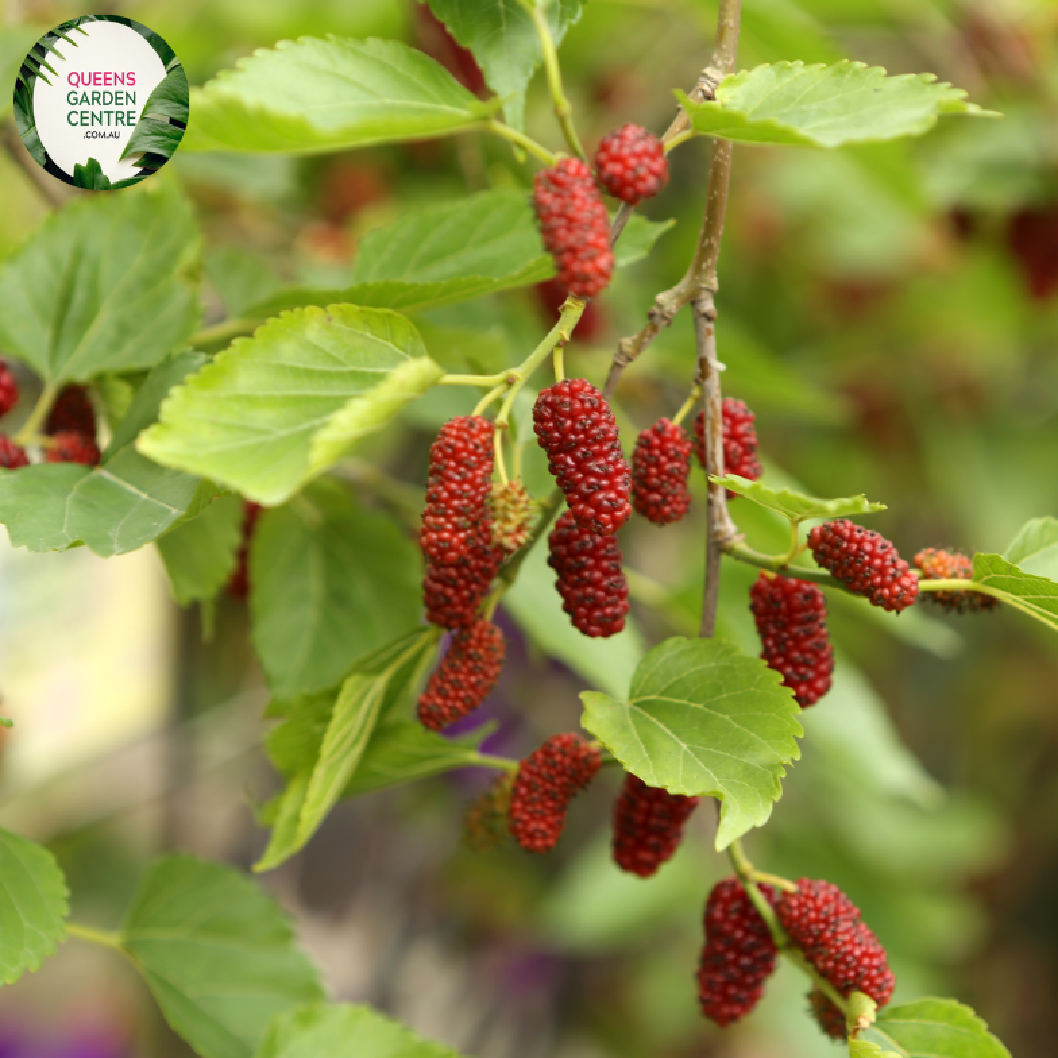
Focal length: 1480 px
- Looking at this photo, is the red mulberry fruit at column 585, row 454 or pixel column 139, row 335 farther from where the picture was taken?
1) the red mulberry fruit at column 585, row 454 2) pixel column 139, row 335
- 2)
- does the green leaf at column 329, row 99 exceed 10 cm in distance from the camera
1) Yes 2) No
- 1)
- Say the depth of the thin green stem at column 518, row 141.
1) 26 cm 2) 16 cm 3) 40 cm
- 1)
